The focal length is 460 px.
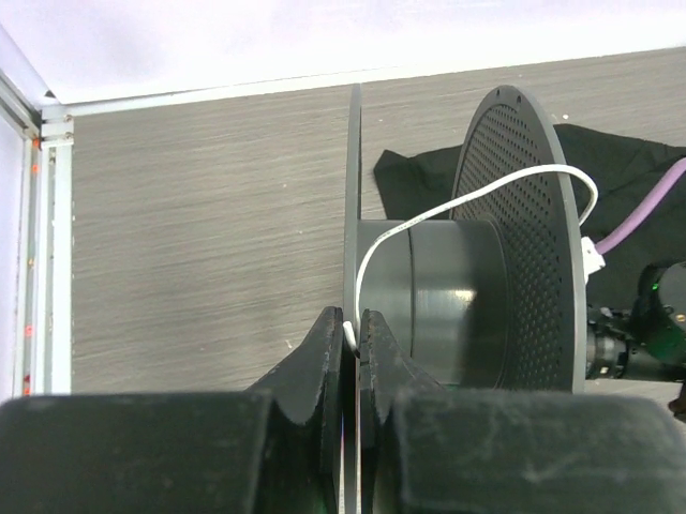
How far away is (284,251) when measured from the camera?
595 millimetres

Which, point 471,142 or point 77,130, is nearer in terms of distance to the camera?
point 471,142

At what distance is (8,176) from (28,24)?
0.193m

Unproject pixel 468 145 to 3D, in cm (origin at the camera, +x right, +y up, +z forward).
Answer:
(6.0, 5.4, 22.0)

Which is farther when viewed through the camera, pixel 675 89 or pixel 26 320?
pixel 675 89

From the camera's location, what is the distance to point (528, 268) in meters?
0.157

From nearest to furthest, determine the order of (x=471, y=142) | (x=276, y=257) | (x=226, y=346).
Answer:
(x=471, y=142), (x=226, y=346), (x=276, y=257)

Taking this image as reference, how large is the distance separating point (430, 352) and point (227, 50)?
59.7 centimetres

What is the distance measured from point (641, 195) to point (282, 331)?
0.495 metres

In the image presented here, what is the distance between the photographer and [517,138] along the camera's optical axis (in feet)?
0.557

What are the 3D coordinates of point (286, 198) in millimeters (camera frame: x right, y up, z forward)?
(-75, 78, 623)

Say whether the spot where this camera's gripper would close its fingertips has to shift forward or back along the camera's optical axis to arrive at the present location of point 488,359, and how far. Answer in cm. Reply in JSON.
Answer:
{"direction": "forward", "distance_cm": 2.7}

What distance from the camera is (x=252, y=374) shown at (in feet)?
1.767

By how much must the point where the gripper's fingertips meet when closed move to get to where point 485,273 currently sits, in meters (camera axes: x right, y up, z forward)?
(0.054, 0.012, 0.031)

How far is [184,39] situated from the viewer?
0.614 m

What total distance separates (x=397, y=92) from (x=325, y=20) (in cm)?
14.5

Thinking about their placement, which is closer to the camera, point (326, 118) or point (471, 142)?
point (471, 142)

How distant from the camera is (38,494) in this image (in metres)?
0.029

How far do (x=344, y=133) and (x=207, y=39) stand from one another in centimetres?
22.0

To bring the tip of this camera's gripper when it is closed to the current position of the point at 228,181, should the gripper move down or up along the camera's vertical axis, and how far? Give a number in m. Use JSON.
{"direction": "up", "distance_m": 0.120}

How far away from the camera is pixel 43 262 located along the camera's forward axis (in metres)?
0.579

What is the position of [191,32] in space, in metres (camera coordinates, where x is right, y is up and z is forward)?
(-0.197, 0.292, 0.607)

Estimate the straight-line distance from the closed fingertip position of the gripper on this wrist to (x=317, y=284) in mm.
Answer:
434

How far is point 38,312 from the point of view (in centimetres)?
56.3

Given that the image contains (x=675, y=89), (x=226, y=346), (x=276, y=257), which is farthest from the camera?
(x=675, y=89)

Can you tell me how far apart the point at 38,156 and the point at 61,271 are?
0.628ft

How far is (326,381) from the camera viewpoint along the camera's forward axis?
3.29 inches
